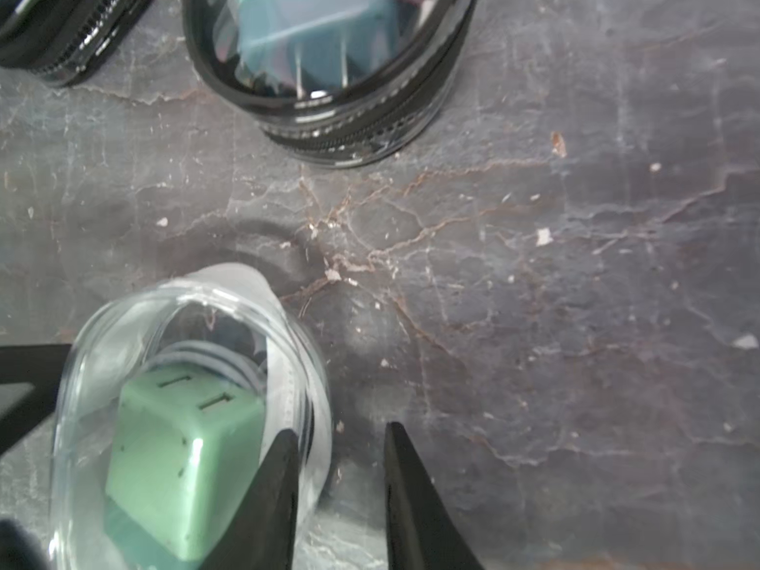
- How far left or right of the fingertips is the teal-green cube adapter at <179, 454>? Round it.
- 4 cm to the left
